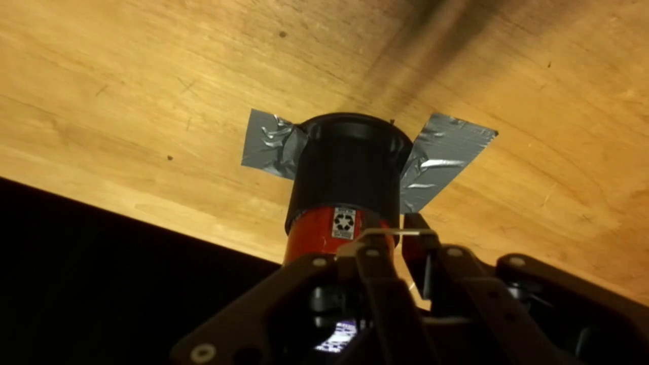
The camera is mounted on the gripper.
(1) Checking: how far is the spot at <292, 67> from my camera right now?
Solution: 8.9 in
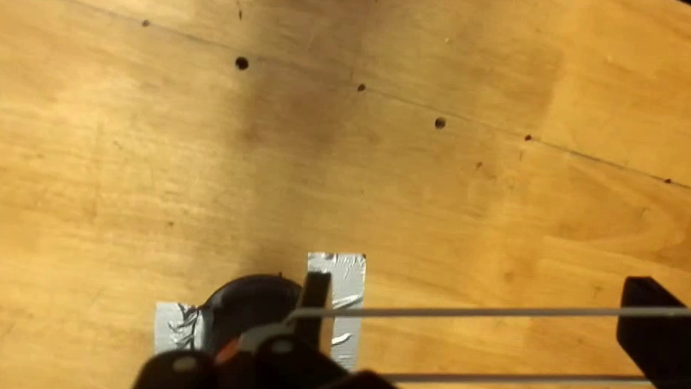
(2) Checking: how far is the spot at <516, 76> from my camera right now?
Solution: 17.1 in
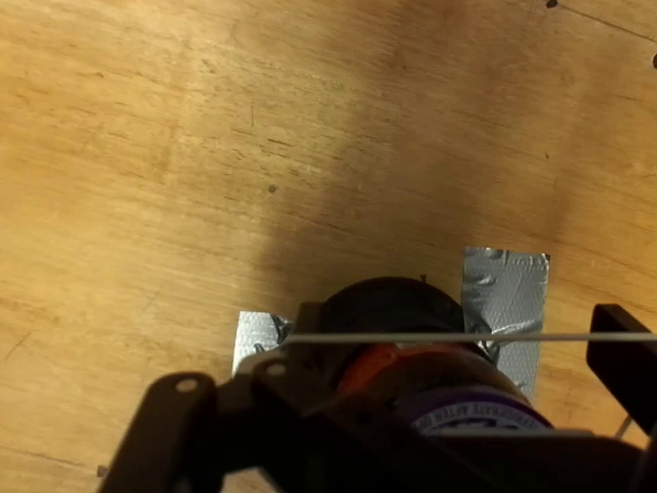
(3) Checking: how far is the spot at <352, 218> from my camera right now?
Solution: 10.4 in
